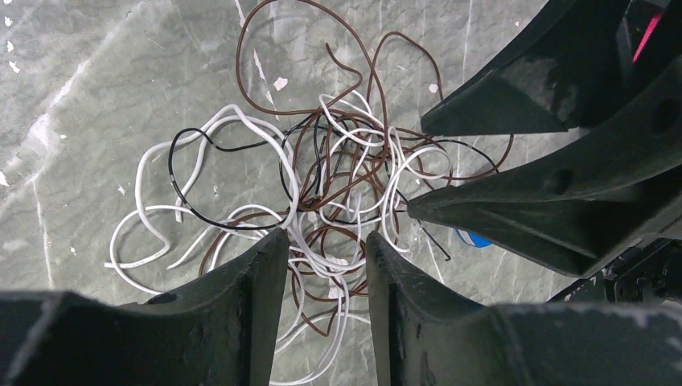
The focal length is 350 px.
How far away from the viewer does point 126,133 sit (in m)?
0.179

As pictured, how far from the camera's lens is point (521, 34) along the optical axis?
5.73 inches

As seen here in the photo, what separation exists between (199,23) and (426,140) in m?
0.163

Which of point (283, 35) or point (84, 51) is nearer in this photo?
point (84, 51)

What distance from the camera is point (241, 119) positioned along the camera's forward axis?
201 mm

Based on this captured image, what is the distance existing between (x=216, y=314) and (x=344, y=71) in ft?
0.625

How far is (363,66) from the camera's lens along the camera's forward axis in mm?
227

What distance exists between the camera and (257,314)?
92mm

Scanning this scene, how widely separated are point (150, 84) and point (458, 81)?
0.205 m

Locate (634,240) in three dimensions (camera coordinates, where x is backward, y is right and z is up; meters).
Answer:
(-0.111, 0.095, -0.014)

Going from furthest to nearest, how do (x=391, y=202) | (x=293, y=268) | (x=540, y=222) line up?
(x=391, y=202) → (x=293, y=268) → (x=540, y=222)

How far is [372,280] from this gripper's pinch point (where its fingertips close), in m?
0.045

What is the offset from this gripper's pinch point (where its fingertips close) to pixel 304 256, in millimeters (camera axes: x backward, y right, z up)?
(-69, -16, -21)

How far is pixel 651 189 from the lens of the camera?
9.8 cm

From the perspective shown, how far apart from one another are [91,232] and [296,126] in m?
0.125

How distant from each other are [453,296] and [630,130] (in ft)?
0.209

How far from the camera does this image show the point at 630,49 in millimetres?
129

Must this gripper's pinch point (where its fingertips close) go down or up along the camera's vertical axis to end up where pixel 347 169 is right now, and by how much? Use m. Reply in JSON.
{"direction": "up", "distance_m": 0.035}

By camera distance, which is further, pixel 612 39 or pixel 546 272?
pixel 546 272

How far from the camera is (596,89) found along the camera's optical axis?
0.480ft

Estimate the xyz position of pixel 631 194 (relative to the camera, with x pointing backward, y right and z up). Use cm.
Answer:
(-10.5, 8.9, 0.0)

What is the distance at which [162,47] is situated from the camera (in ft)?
0.595

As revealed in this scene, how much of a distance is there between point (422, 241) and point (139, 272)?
187 mm

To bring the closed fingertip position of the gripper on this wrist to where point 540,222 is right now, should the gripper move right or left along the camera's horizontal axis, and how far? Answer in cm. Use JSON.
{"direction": "right", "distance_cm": 8.5}

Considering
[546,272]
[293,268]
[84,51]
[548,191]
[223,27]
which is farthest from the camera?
[546,272]

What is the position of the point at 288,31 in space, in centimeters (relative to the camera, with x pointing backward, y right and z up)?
(-20.6, -3.1, 9.7)

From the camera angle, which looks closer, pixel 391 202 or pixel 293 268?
pixel 293 268
